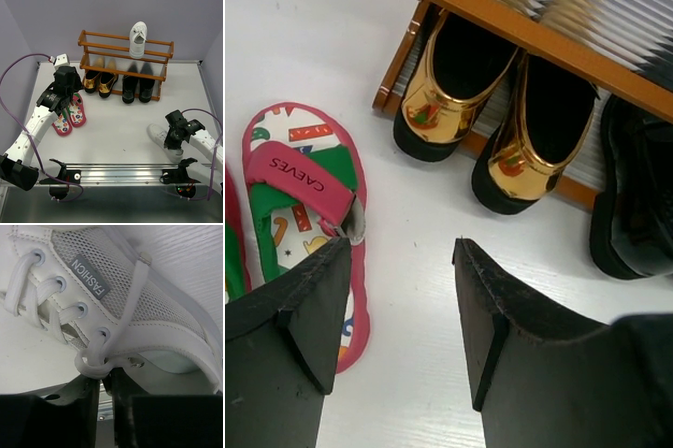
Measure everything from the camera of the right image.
| the shelf rail at (x=555, y=43) side-to-side offset | 114mm to the right |
| TCP to the shelf rail at (x=555, y=43) along tool axis | 219mm |
| the pink flip-flops at (x=302, y=177) L/R | Left |
